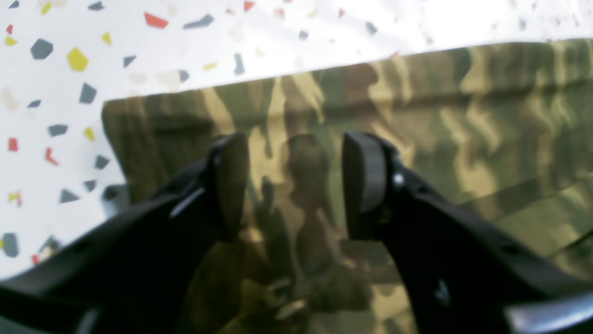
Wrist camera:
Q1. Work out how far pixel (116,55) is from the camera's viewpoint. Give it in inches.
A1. 5.7 in

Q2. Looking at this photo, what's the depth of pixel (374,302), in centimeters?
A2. 15.1 cm

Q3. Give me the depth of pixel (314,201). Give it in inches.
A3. 6.0 in

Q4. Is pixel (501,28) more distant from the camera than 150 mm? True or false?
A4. true

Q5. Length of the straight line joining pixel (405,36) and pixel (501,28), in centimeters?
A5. 8.0 cm

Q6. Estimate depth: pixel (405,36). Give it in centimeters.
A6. 17.6 cm

